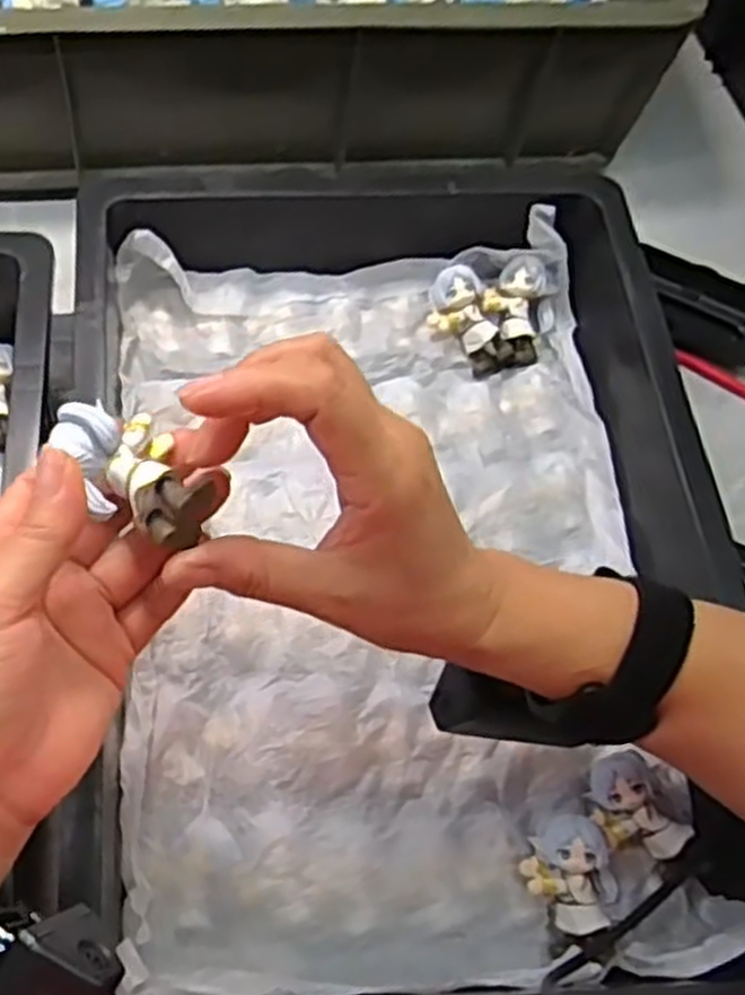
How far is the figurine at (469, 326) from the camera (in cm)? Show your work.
Edge pixels: (434, 282), (513, 363)
Physical size ≈ 6.8 cm
Size in the image = sqrt((513 - 434)^2 + (363 - 282)^2) = 113 px
Focal length ≈ 890 px
Depth = focal length * physical size / size in the image = 890 * 6.8 / 113 = 53.6 cm
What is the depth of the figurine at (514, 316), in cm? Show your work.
Edge pixels: (523, 253), (507, 363)
Physical size ≈ 6.7 cm
Size in the image = sqrt((523 - 507)^2 + (363 - 253)^2) = 111 px
Depth = focal length * physical size / size in the image = 890 * 6.7 / 111 = 53.7 cm
